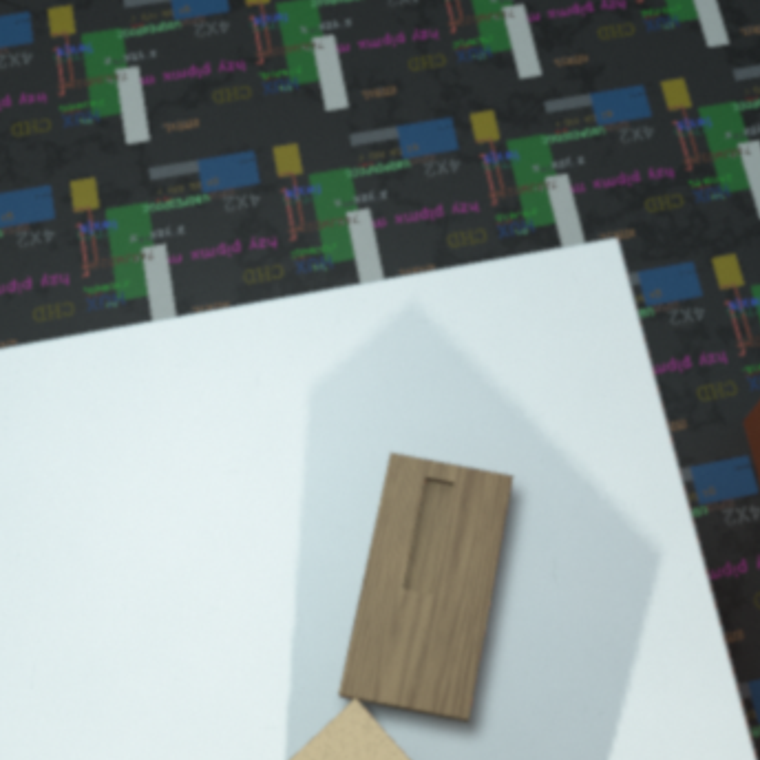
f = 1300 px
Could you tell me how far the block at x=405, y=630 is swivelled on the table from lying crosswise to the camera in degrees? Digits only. 78
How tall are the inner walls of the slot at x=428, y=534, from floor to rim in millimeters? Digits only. 10
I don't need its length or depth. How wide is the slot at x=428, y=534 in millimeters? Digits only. 22
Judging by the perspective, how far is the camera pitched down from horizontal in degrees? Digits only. 71
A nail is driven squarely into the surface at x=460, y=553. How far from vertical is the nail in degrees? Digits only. 0
